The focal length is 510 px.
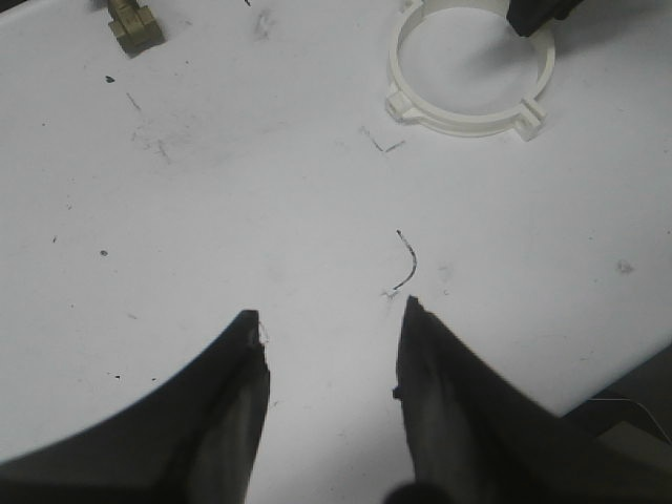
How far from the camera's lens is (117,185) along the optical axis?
1.237ft

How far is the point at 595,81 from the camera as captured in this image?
1.281 ft

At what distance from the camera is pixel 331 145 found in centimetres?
38.1

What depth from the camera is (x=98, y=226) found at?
367mm

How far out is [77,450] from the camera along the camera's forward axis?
2.59 inches

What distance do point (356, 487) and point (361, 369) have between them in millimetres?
67

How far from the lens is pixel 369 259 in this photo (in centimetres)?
35.0

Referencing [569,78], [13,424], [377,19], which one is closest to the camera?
[13,424]

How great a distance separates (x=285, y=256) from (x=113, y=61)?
218 millimetres

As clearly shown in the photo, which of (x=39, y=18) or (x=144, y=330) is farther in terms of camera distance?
(x=39, y=18)

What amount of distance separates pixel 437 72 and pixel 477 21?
0.059 meters

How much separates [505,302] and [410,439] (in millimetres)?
239

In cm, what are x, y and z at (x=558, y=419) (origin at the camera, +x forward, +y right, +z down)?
(7.8, 3.3, 2.9)

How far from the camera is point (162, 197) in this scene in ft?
1.220

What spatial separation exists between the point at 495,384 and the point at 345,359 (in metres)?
0.249

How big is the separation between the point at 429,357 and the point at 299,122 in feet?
1.019

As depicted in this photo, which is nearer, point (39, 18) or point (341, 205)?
point (341, 205)

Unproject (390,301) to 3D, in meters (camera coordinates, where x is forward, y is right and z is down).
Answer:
(0.339, 0.035, 0.048)

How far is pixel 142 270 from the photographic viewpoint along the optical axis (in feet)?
1.161

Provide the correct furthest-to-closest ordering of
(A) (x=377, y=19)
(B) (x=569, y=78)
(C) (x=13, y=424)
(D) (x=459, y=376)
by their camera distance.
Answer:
1. (A) (x=377, y=19)
2. (B) (x=569, y=78)
3. (C) (x=13, y=424)
4. (D) (x=459, y=376)

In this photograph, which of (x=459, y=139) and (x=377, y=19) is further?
(x=377, y=19)

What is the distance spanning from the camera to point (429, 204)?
0.362 meters

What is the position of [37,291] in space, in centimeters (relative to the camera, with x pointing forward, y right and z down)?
(35.1, -20.3, 4.2)
